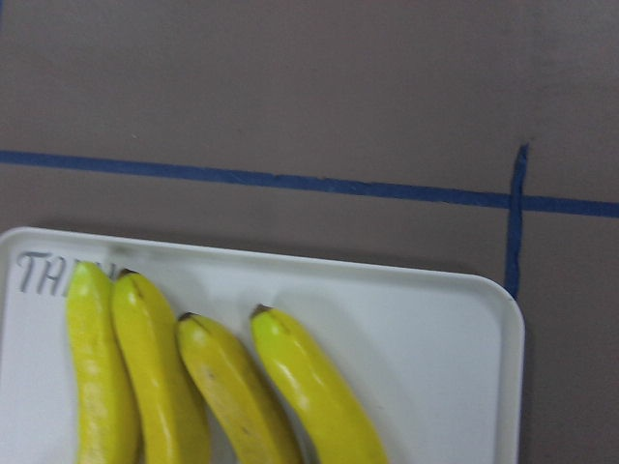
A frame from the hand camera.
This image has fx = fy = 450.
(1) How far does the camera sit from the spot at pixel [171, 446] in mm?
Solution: 285 millimeters
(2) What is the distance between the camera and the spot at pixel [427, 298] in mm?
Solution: 303 millimeters
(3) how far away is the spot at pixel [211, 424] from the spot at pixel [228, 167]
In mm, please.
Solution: 183 millimeters
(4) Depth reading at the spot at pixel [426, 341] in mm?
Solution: 302 millimeters
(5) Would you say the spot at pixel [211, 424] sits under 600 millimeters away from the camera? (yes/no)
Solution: yes
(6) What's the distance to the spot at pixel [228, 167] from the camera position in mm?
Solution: 326 millimeters
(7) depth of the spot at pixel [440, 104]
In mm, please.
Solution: 311 millimeters
